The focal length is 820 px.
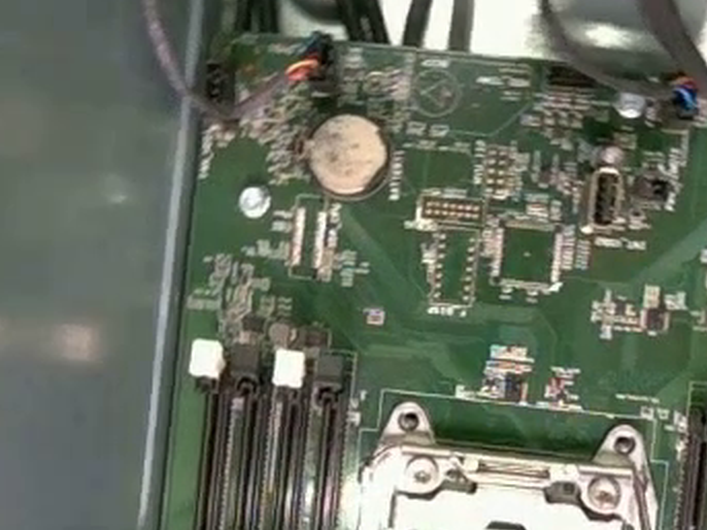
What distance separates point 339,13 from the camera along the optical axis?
22.8 centimetres

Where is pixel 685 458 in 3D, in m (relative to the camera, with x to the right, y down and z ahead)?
(0.084, 0.049, 0.199)

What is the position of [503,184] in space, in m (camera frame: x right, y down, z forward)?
(0.039, -0.021, 0.209)

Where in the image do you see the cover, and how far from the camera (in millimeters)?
[501,491], 202 millimeters

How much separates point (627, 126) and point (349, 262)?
80 mm

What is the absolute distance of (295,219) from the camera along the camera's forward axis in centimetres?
21.7

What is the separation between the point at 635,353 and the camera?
0.204 m

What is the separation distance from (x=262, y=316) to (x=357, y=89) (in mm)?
64

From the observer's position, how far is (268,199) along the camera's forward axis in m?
0.218

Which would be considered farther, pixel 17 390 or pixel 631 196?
pixel 631 196

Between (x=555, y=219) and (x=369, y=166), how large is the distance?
49mm

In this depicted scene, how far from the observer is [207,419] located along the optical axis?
0.214 meters

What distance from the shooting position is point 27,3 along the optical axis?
144mm

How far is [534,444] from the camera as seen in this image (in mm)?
207

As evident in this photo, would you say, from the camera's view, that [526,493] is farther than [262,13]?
No

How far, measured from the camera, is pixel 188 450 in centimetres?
22.0

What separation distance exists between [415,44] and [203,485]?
131 mm
